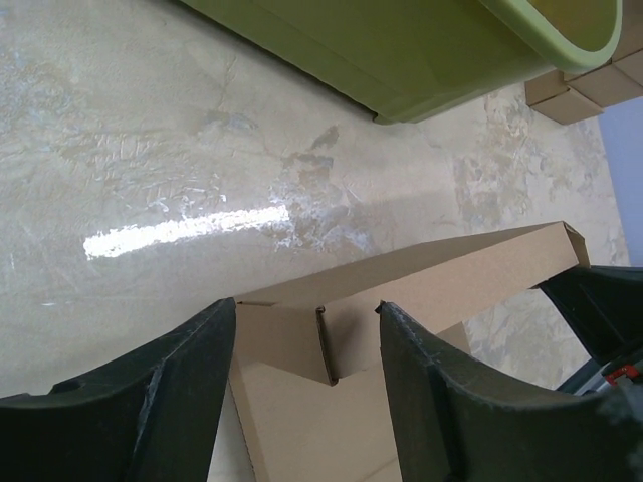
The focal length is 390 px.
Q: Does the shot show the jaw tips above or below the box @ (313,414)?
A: above
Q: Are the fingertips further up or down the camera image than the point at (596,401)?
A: up
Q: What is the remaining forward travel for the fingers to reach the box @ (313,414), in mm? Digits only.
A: 19
